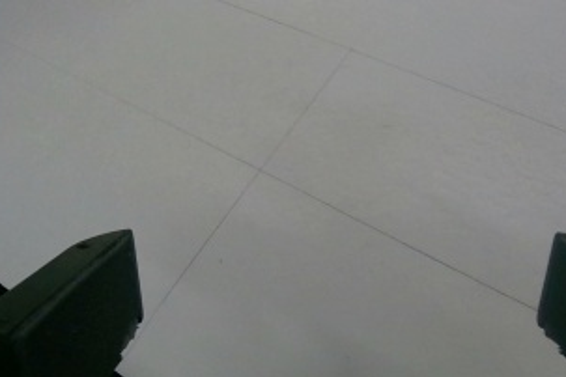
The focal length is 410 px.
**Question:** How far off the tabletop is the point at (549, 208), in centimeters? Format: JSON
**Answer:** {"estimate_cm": 0.0}

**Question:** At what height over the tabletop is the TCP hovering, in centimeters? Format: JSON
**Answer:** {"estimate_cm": 6.6}

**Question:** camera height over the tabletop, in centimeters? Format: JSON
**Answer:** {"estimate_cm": 17.2}

